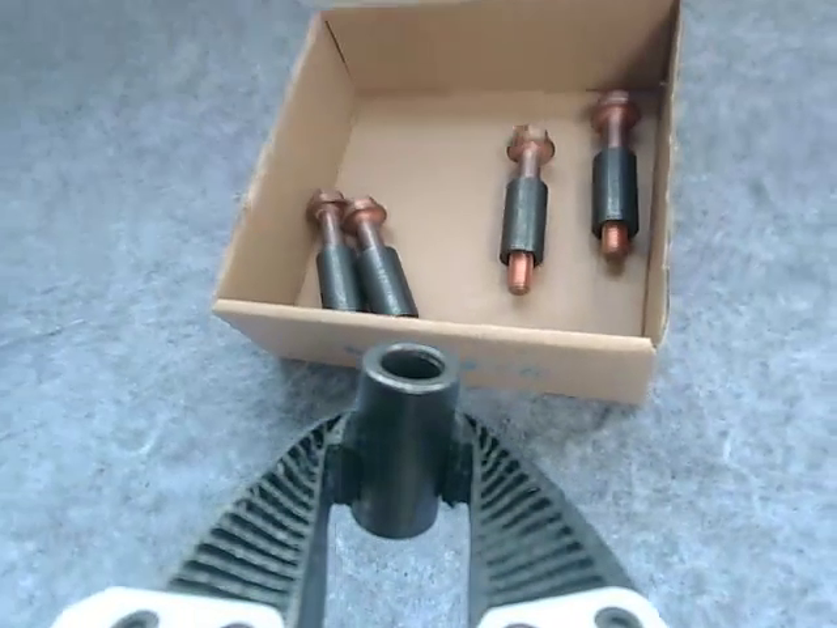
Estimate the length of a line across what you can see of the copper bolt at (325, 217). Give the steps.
Actual size ≈ 2.3 cm
Edges: (323, 239), (328, 190)
Apparent size = sqrt((328 - 323)^2 + (239 - 190)^2) = 49 px
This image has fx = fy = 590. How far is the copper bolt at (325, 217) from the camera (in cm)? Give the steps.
Distance from the camera = focal length * actual size / apparent size = 590 * 2.3 / 49 = 27.7 cm
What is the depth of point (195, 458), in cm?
24.8
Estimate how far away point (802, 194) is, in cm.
23.6
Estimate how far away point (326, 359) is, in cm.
24.4
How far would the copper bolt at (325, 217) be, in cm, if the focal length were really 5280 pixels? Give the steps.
Distance from the camera = focal length * actual size / apparent size = 5280 * 2.3 / 49 = 247.8 cm
